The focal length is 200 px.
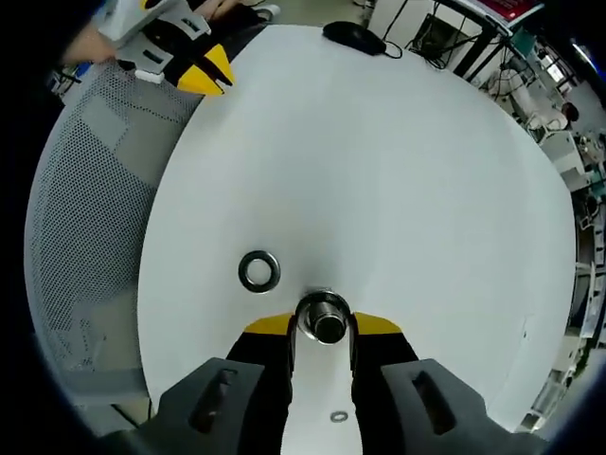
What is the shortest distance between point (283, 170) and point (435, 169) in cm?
16.5

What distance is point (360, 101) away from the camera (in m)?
0.199

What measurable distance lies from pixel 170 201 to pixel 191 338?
5.47 inches

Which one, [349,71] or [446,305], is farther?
[349,71]

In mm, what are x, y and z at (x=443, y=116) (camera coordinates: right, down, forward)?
(182, -157, 209)

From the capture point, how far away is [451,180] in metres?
0.190

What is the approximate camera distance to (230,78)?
14.6cm

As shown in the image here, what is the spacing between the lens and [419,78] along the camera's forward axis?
0.223 metres

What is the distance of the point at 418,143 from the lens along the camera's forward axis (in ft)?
0.639

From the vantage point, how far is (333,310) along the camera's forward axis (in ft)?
0.369

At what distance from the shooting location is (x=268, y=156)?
0.585ft

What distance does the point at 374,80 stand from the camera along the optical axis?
0.210 metres

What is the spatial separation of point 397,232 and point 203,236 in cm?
17.8

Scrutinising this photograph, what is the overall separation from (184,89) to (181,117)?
8.0cm

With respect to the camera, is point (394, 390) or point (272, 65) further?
point (272, 65)

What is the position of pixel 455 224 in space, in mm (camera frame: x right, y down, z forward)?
(154, -3, 181)

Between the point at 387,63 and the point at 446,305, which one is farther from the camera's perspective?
the point at 387,63

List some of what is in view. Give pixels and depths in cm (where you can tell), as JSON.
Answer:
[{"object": "threaded stud", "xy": [327, 319], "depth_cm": 9.8}, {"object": "perforated grey chair", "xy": [96, 218]}, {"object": "steel washer", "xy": [259, 270], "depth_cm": 16.1}]
